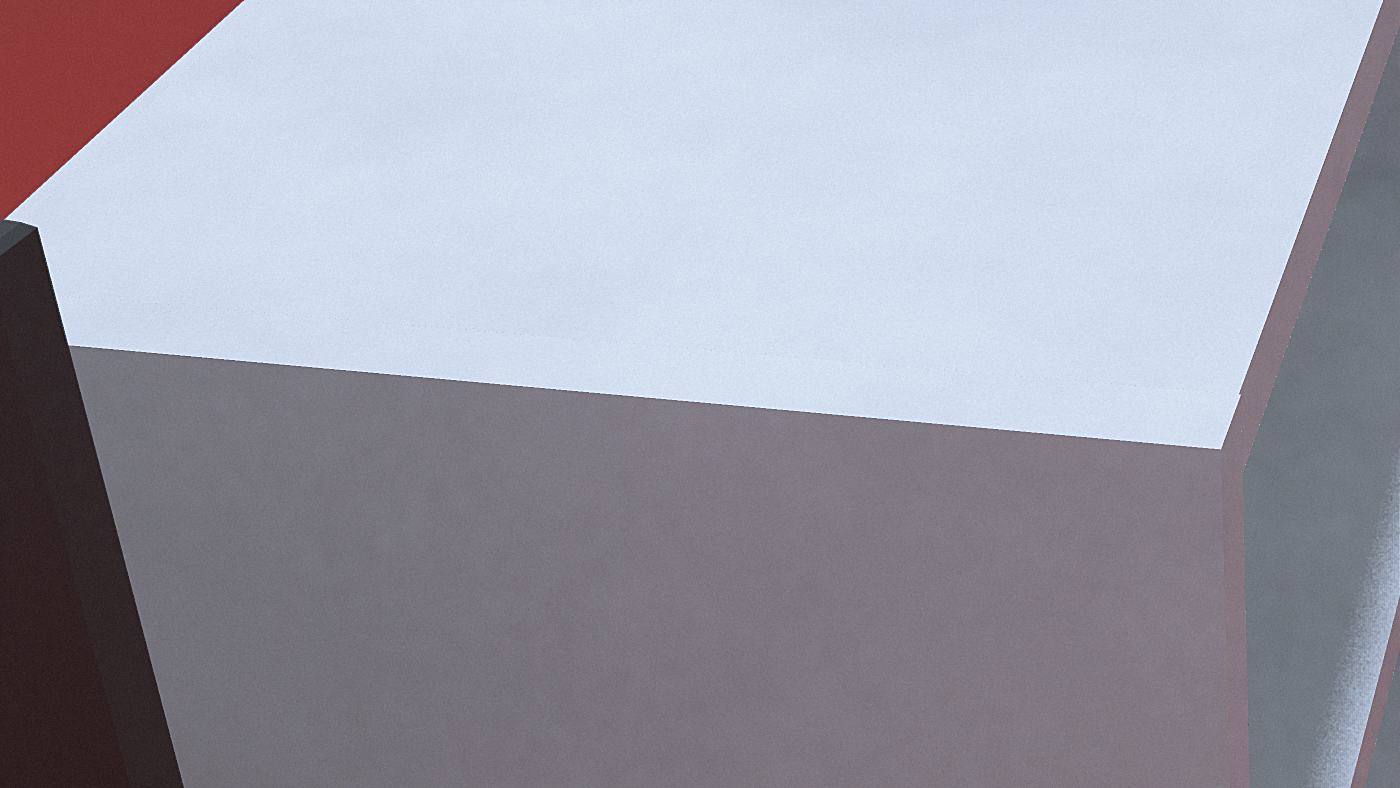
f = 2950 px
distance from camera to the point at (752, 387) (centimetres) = 46.0
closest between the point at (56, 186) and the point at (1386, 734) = point at (56, 186)
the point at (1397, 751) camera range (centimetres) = 86.1
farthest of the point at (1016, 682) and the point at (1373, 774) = point at (1373, 774)
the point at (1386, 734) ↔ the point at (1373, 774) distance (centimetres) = 1.9
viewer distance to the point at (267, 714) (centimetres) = 52.8
